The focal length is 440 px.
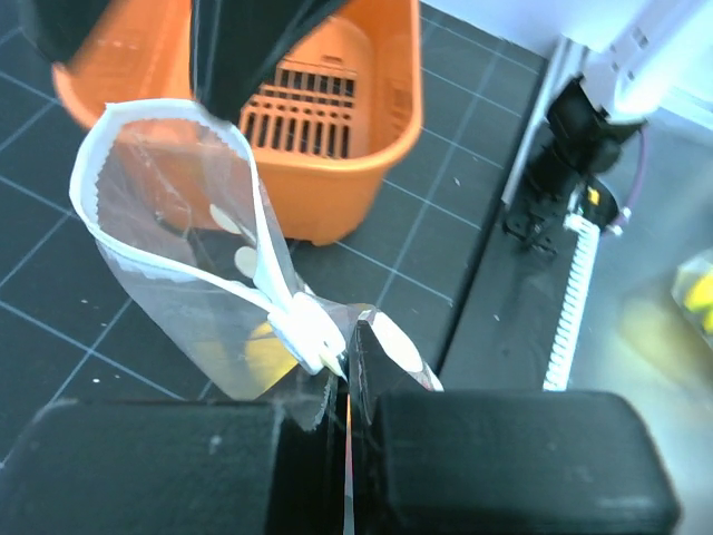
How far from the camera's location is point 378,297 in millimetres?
462

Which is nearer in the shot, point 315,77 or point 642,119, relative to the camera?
point 642,119

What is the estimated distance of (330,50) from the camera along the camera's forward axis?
0.55 m

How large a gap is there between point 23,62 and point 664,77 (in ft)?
2.21

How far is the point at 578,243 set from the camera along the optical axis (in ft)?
1.75

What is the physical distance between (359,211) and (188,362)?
0.21 meters

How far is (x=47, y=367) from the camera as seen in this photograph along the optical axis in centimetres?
37.9

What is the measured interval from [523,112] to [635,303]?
0.987ft

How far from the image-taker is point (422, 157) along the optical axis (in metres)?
0.55

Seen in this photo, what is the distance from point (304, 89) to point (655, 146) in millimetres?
512

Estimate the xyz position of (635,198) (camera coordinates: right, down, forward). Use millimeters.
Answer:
(374, -96, 582)

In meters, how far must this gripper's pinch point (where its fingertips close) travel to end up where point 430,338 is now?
0.32

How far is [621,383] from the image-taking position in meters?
0.47

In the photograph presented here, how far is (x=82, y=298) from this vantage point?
1.342 ft

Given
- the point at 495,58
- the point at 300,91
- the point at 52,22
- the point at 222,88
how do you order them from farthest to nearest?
the point at 495,58
the point at 300,91
the point at 52,22
the point at 222,88

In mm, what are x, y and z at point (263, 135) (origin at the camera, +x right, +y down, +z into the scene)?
(-109, -156, 505)

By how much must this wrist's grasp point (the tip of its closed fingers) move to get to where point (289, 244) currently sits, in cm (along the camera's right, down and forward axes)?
(-6.9, -4.5, 31.6)

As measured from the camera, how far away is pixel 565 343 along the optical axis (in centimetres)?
47.4

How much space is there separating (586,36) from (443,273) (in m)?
0.51

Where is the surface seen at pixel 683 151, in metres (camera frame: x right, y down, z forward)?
(0.481, -0.176, 0.638)

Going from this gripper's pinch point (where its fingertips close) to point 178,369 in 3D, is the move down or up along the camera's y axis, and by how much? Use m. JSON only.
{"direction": "down", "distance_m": 0.072}

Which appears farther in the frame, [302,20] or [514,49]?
[514,49]

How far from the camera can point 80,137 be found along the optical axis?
1.568 feet

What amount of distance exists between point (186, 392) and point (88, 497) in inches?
15.62

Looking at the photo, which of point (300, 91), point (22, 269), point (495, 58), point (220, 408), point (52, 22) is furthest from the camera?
point (495, 58)

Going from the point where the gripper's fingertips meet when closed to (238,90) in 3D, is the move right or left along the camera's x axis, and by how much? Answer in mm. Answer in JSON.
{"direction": "left", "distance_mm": 28}

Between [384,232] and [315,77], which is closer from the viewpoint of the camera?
[384,232]
